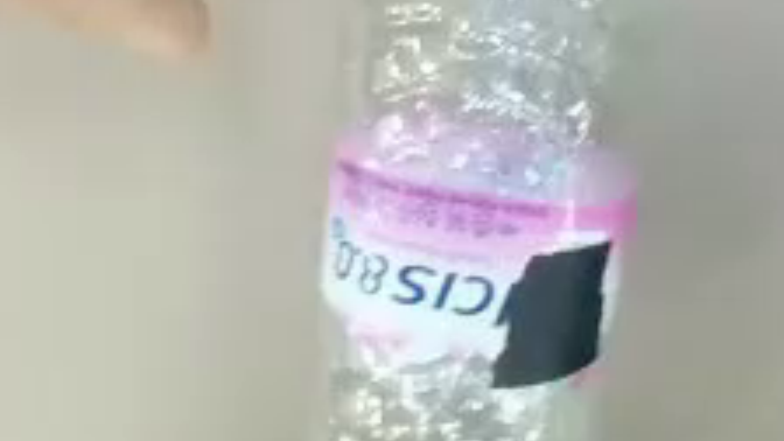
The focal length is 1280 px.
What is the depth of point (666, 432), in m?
0.28
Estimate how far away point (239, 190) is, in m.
0.27
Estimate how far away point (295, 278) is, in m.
0.27
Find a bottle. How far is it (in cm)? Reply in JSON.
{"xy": [481, 204], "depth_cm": 21.2}
